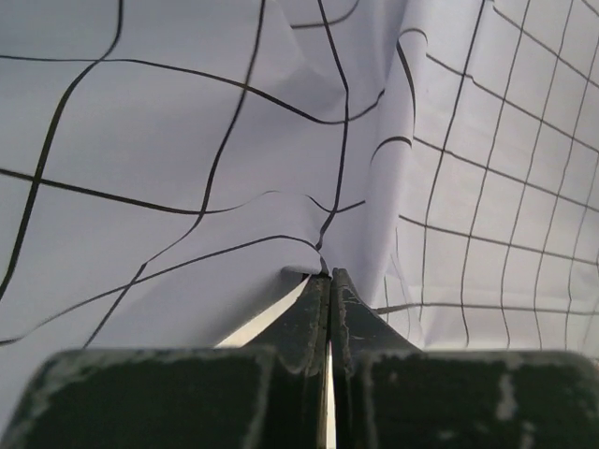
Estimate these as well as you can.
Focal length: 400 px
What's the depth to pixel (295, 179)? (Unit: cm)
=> 34.8 cm
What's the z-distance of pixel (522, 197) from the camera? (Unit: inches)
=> 19.6 in
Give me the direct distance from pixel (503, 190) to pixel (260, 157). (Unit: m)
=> 0.319 m
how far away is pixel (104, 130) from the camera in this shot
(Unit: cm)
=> 27.7 cm
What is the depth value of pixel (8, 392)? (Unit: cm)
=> 27.9 cm
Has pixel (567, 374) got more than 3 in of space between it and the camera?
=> no
